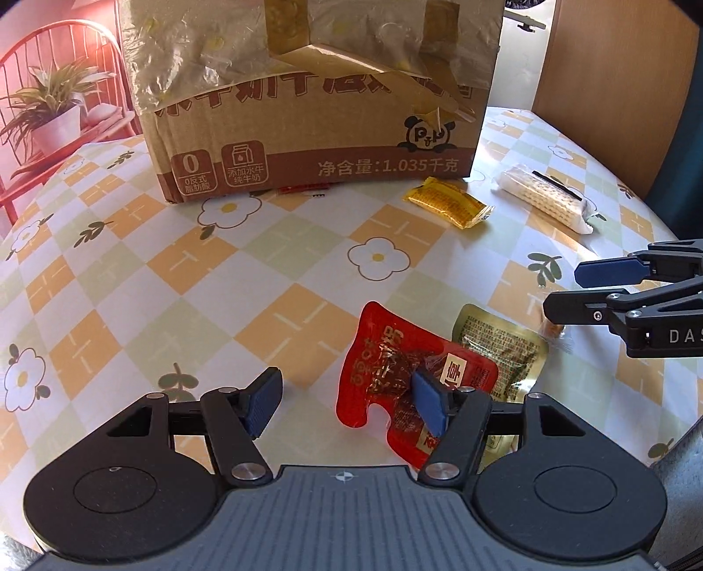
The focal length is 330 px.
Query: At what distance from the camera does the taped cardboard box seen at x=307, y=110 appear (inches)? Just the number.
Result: 8.6
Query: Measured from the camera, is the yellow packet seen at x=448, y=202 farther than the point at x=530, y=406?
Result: Yes.
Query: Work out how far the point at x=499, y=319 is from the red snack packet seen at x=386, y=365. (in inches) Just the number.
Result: 2.9
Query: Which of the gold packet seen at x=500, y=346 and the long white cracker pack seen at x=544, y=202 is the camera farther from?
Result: long white cracker pack
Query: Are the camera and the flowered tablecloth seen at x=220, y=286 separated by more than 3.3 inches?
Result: Yes.
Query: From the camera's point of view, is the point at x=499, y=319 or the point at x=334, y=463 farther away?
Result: point at x=499, y=319
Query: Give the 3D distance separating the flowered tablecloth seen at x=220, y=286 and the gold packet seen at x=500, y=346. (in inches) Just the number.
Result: 6.9
